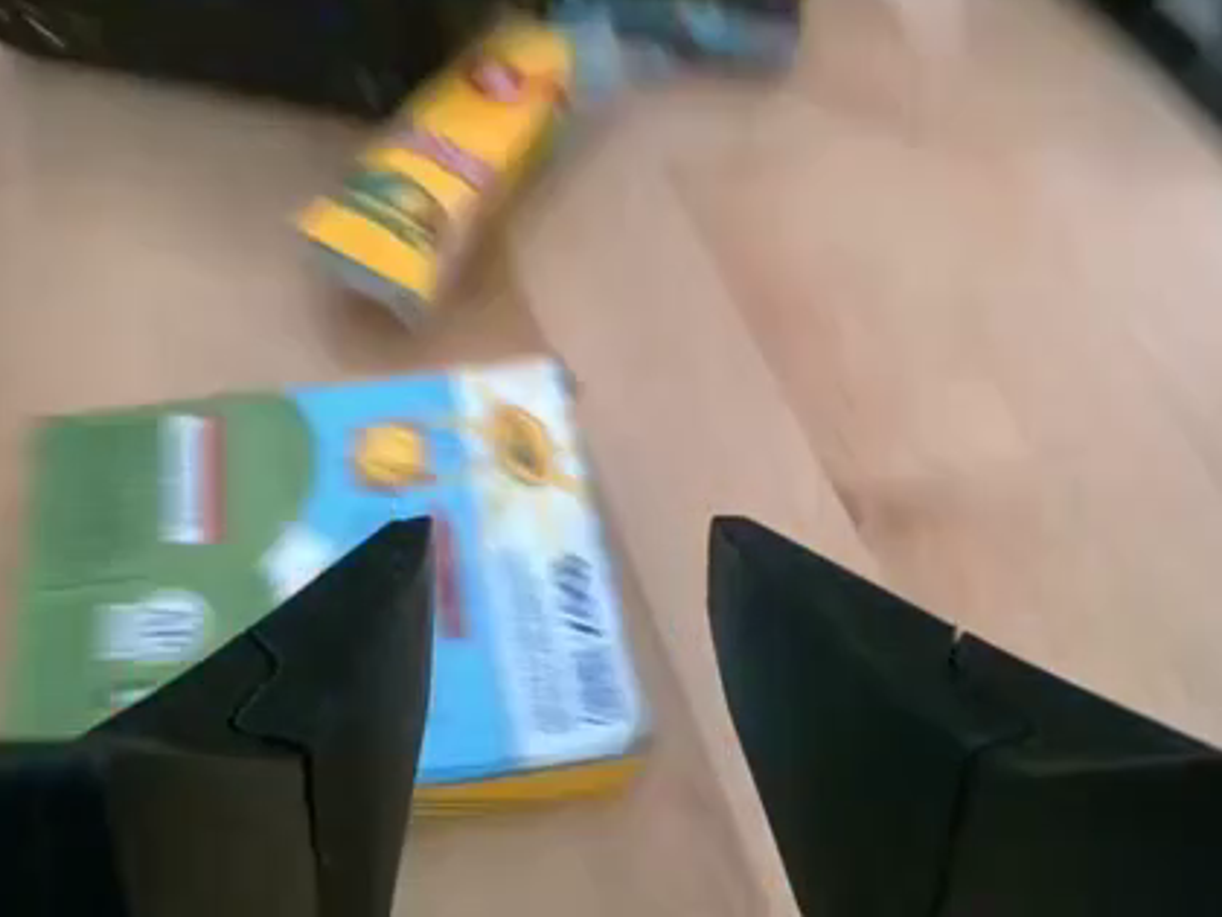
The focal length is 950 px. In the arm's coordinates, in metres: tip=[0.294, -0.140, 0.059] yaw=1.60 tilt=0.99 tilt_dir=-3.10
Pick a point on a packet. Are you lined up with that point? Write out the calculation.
Packet: pixel (533, 574)
Spot straight below the gripper: (563, 698)
Gap right in the picture ≈ -0.003 m
Gap up in the picture ≈ 0.020 m
Picture right, in the arm's axes = (cos(yaw), sin(yaw)) = (cos(1.60), sin(1.60)) = (-0.029, 1.000)
Picture up, in the arm's axes = (-sin(yaw), cos(yaw)) = (-1.000, -0.029)
Move = gap right * picture right + gap up * picture up = -0.003 * (-0.029, 1.000) + 0.020 * (-1.000, -0.029) = (-0.020, -0.004) m
Target = tip + move = (0.294, -0.140) + (-0.020, -0.004) = (0.274, -0.144) m
Length of the move = sqrt((-0.020)^2 + (-0.004)^2) = 0.02040 m
Lined up (within 0.02 m)? 0.02040 >= 0.02, so no
